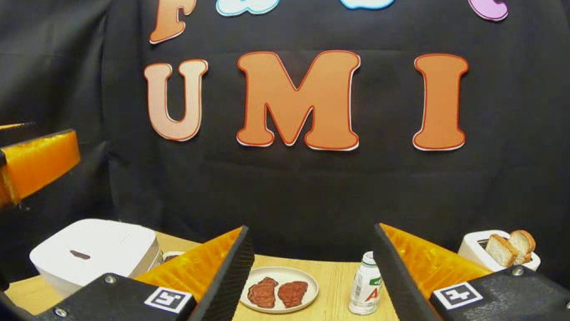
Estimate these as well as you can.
Q: farther from camera: point (106,67) or point (344,111)? Tell me briefly.
A: Of point (106,67) and point (344,111), the one farther from the camera is point (106,67).
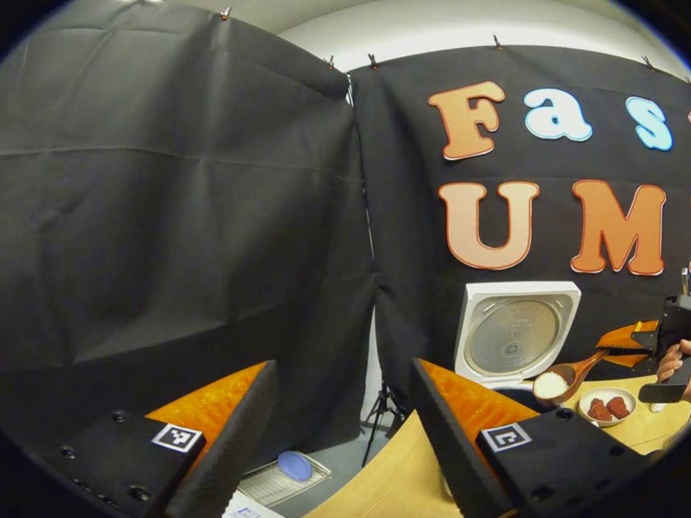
Q: farther from camera: point (210,409) or point (346,450)? Tell me briefly.
A: Of point (210,409) and point (346,450), the one farther from the camera is point (346,450).
